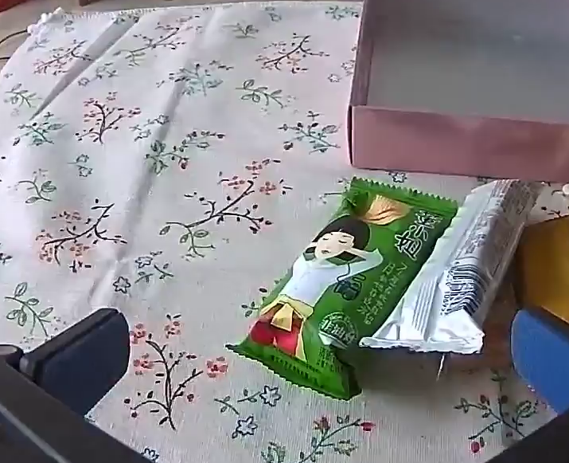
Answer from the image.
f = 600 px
Q1. How much further from the lens than the silver wrapped bar located at column 465, row 271 is the bench located at column 23, row 191?
A1. 5 in

Q2. How much further from the lens than the green snack packet located at column 349, row 279 is the empty pink box located at column 532, row 143?
A2. 3 in

Q3. How much further from the lens than point column 478, row 378 is point column 185, row 57?
A3. 8 in

Q4. How much further from the lens than point column 276, row 455 is point column 415, row 0?
A4. 8 in

